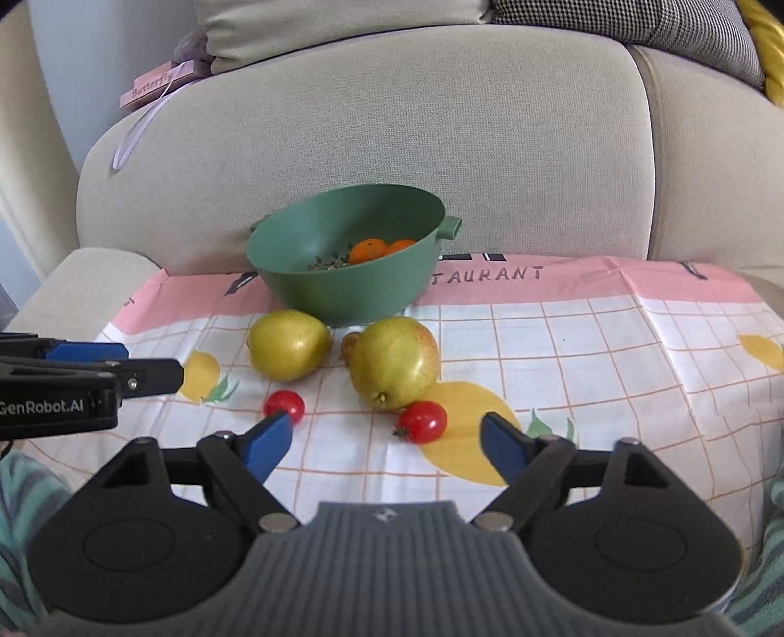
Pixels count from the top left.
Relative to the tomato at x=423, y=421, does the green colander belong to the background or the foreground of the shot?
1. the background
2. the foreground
1.
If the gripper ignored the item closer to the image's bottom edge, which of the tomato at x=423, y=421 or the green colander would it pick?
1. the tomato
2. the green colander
2.
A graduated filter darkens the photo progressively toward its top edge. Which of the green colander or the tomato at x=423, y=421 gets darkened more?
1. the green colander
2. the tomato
1.
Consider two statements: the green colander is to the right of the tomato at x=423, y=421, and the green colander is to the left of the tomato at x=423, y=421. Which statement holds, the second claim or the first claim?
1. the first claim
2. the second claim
2.
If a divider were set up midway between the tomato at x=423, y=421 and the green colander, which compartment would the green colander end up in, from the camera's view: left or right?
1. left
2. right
1.
